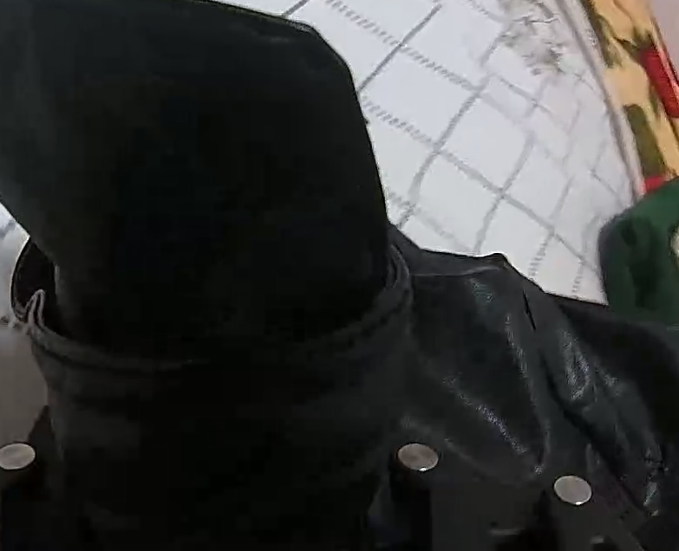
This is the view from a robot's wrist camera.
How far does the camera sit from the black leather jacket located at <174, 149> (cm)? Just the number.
5.7
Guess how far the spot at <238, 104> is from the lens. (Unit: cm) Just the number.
5.6
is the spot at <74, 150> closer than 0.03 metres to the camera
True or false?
false
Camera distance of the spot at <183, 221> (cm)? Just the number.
6.2
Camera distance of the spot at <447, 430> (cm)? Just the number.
16.8
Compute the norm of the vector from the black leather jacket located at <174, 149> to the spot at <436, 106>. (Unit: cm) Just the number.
33.7
